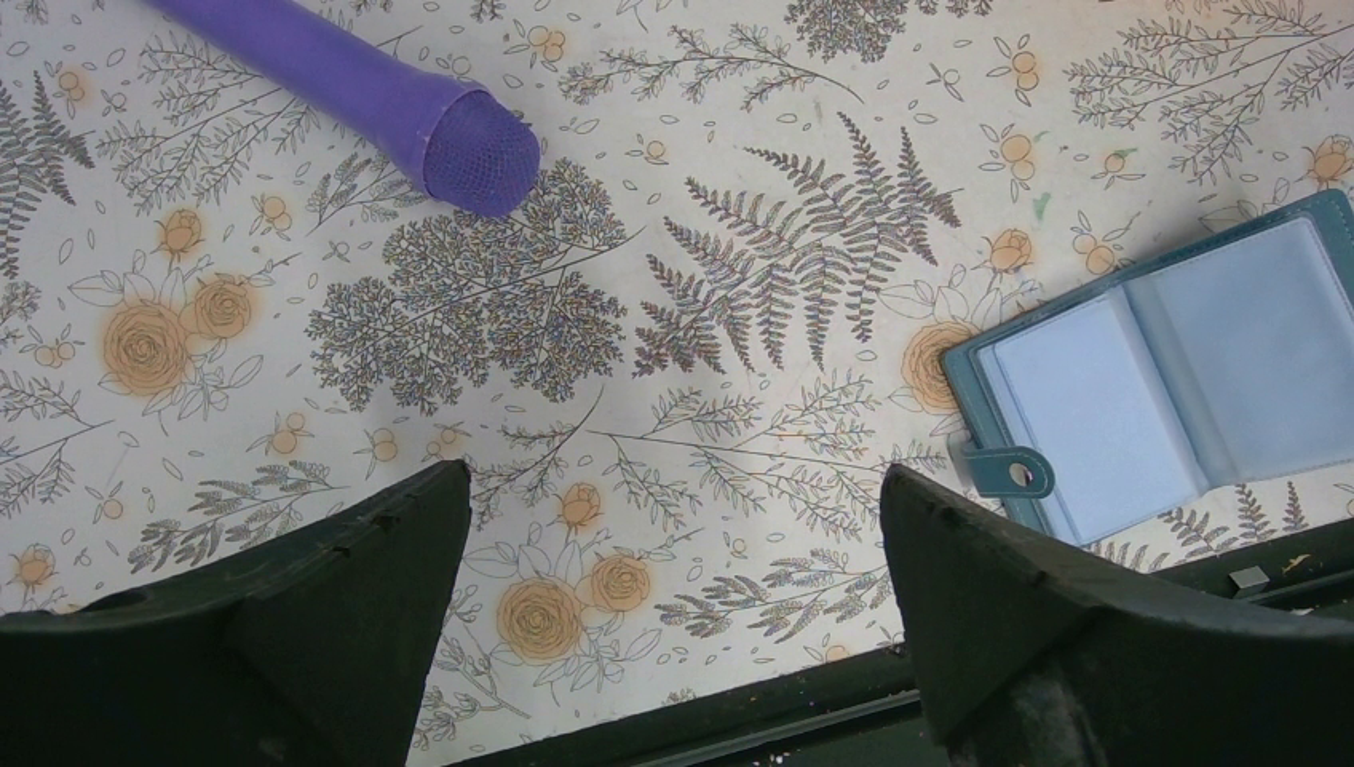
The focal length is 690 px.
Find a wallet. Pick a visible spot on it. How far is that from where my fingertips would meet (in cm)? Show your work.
Where the fingertips would meet: at (670, 477), depth ≈ 14.9 cm
Wallet: at (1158, 390), depth ≈ 28.6 cm
Ahead = object depth − fingertip depth = 28.6 − 14.9 = 13.7 cm
Right of the fingertips ≈ 20.4 cm
Down from the fingertips ≈ -1.9 cm
Straight-line distance = √(ahead² + right² + down²) = √(13.7² + 20.4² + (-1.9)²) = 24.6 cm
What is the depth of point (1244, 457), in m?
0.277
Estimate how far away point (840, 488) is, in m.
0.304
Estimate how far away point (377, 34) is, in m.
0.303
